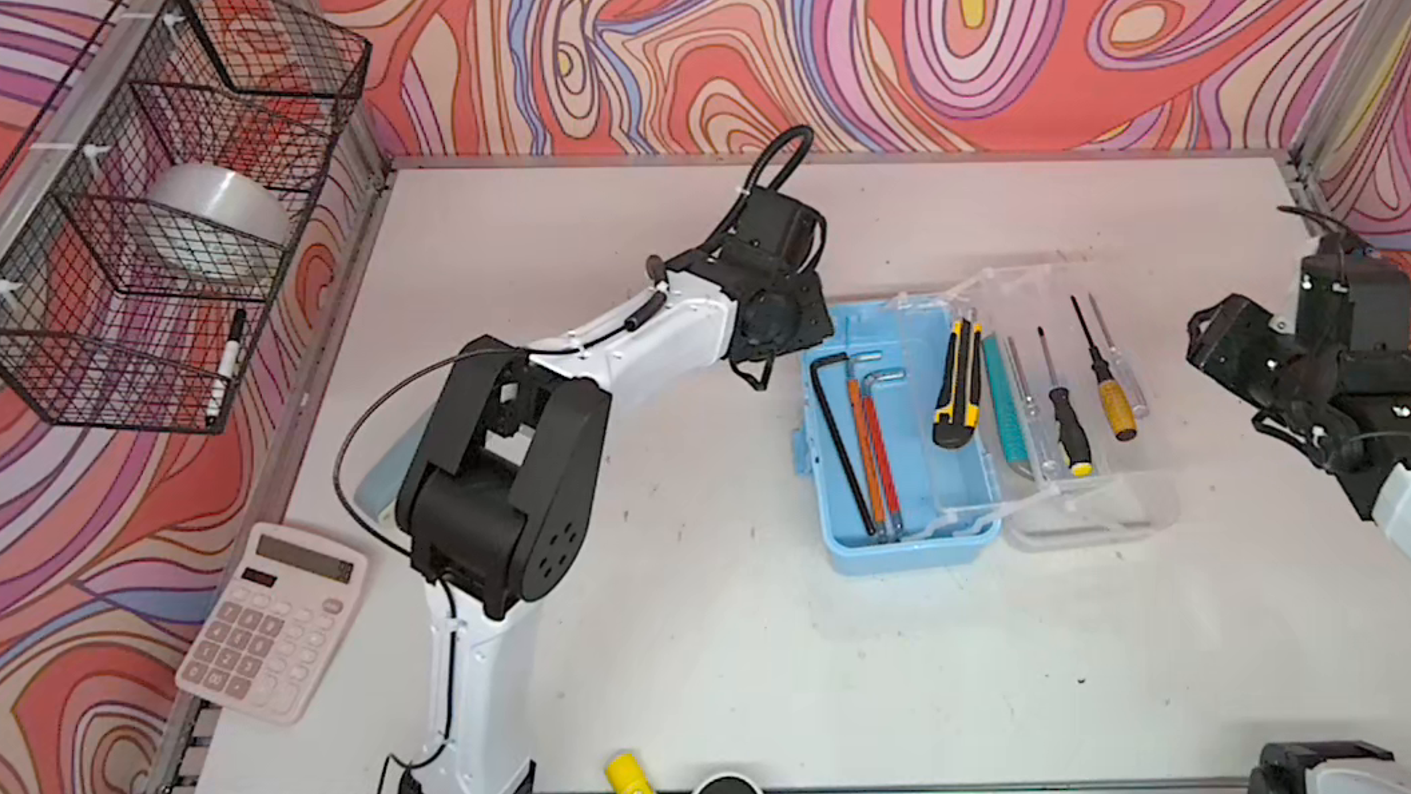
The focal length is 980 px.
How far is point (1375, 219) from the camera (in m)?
1.16
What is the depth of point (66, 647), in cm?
75.0
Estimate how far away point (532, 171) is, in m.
1.26
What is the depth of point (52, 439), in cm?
73.5
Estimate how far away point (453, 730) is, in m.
0.60
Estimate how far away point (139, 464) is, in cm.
84.1
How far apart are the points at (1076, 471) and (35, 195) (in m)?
0.81
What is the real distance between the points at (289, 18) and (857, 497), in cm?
66.8
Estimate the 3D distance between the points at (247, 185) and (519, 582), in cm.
42.7
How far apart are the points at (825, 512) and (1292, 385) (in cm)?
39.4
